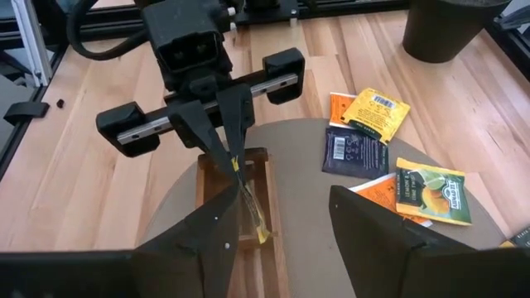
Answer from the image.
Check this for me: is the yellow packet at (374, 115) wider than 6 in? No.
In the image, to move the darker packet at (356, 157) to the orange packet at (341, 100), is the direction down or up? up
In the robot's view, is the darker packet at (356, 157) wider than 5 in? No.
